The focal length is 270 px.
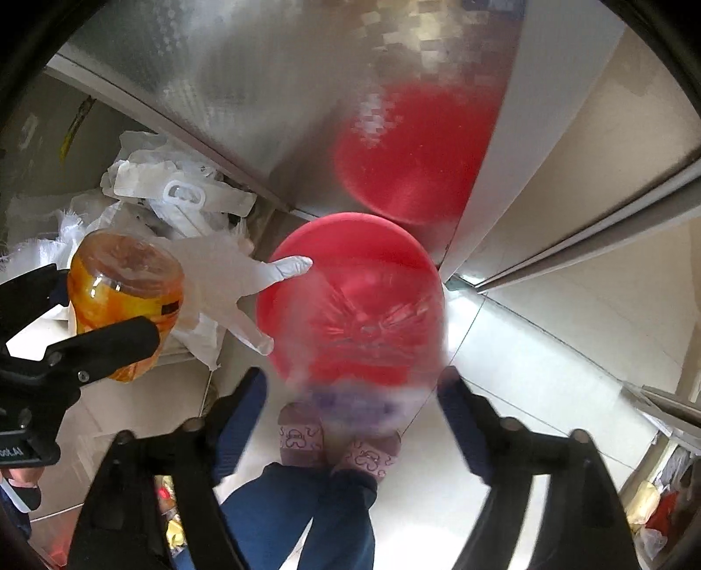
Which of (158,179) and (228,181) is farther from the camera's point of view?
(228,181)

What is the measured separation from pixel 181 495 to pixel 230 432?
30mm

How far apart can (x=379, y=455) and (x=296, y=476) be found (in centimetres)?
16.9

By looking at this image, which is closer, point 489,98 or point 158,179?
point 489,98

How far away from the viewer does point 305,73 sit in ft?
0.28

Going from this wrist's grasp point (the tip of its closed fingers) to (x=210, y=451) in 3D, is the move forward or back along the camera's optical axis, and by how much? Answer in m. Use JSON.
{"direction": "back", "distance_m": 0.065}

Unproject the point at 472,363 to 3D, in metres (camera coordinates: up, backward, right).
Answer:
(-0.123, -0.464, 0.229)

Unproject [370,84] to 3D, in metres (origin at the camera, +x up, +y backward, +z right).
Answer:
(0.084, -0.080, 0.007)

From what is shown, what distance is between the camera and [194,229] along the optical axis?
391 mm

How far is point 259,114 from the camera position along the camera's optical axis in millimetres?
139

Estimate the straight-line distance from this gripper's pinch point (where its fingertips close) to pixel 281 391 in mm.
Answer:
515

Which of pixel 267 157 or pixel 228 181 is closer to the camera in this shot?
pixel 267 157

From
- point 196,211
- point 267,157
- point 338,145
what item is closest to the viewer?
point 338,145

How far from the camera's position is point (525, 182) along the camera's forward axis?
0.287 ft

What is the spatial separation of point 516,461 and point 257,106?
0.682 feet

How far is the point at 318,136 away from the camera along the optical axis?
0.489 ft

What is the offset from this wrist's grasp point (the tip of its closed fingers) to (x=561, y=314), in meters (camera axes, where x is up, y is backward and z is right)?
(0.017, -0.136, 0.265)

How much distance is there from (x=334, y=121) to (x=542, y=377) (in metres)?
0.56

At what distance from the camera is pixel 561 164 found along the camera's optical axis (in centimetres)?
6.7

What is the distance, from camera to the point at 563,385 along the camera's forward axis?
0.41 m

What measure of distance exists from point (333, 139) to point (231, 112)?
83 mm

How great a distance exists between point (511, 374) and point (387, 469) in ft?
1.07

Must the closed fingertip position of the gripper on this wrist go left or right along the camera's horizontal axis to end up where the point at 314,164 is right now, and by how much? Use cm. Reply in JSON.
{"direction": "left", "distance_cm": 3.3}

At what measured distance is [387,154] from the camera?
0.14 metres

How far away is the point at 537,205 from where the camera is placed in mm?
104

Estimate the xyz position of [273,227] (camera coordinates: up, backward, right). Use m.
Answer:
(0.146, -0.516, -0.160)

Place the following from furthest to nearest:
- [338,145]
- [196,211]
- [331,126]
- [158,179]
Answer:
[196,211], [158,179], [338,145], [331,126]
